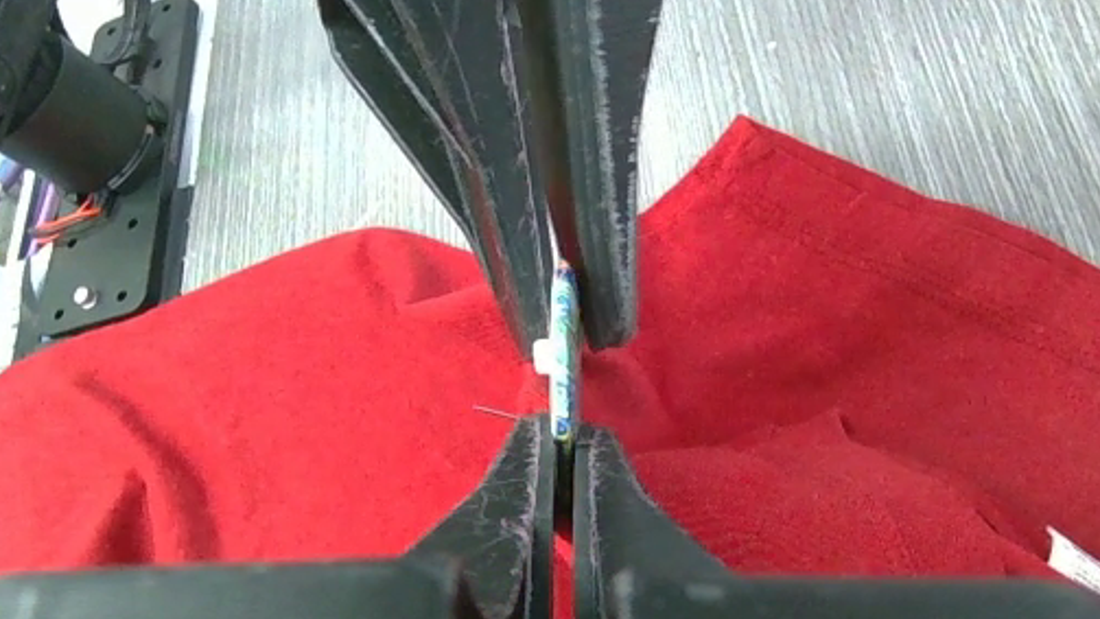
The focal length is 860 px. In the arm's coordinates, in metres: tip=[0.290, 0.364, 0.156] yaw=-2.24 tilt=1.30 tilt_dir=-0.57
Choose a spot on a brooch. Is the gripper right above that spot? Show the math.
Brooch: pixel (563, 366)
Spot straight below the gripper: (571, 445)
Gap right in the image ≈ 0.004 m
Gap up in the image ≈ 0.010 m
Image right, in the arm's axes = (cos(yaw), sin(yaw)) = (cos(-2.24), sin(-2.24)) = (-0.620, -0.784)
Image up, in the arm's axes = (-sin(yaw), cos(yaw)) = (0.784, -0.620)
Move = gap right · image right + gap up · image up = 0.004 · (-0.620, -0.784) + 0.010 · (0.784, -0.620) = (0.005, -0.009) m
New position = tip + move = (0.290, 0.364) + (0.005, -0.009) = (0.295, 0.355) m
Length of the move = √(0.005² + (-0.009)²) = 0.010 m
Lined up (within 0.02 m)? 0.010 < 0.02, so yes
